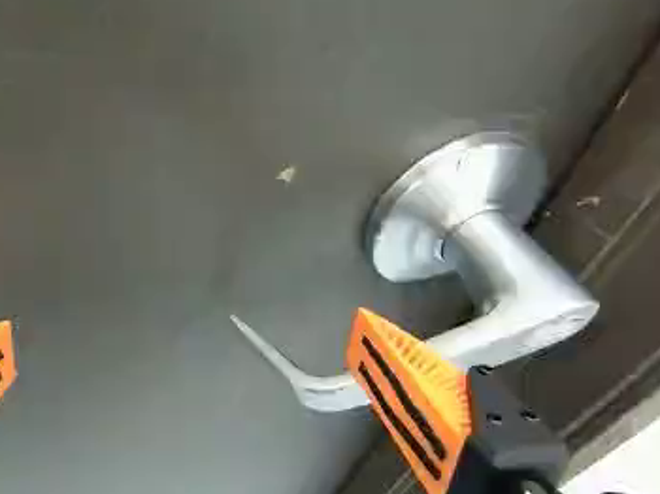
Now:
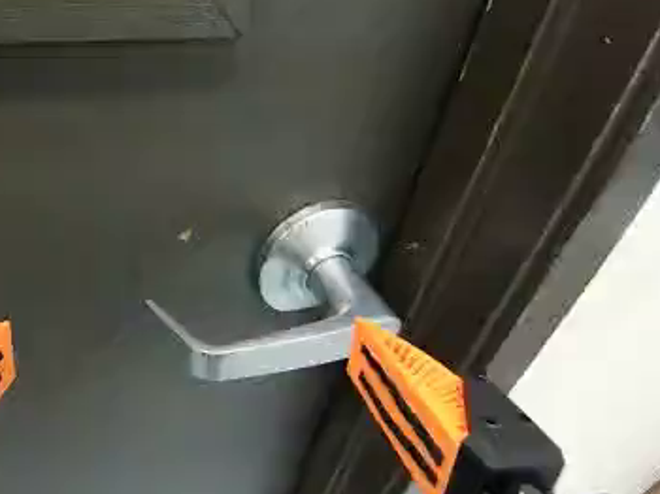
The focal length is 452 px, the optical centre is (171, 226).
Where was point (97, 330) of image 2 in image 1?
[152, 300]
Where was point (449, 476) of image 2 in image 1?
on the gripper
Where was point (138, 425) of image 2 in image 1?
[190, 406]
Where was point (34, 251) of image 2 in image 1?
[76, 192]
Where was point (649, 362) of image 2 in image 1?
out of view
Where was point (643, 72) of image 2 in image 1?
out of view
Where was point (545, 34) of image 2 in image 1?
out of view
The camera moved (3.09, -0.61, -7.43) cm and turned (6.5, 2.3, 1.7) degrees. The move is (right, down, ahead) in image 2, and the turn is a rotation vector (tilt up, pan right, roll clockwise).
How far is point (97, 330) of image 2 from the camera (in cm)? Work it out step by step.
Match in image 1: (152, 300)
Lens distortion: small
With the camera's turn undone = (152, 300) rotated by (-6.5, -2.3, -1.7) degrees = (136, 355)
Disparity in x = 136 − 97 = 39 px
Pixels from centre = 136 − 171 = -35 px
Depth = (focal length × move right − pixels from centre × move ahead) ÷ disparity = (452 × 3.09 − (-35) × (-7.43)) ÷ 39 = (1396.68 − 260.05) ÷ 39 = 1136.63 ÷ 39 = 29.1 cm
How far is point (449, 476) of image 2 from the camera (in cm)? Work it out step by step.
Match in image 1: it moves with the camera, so can't triangulate
Estimated depth ≈ 11.8 cm
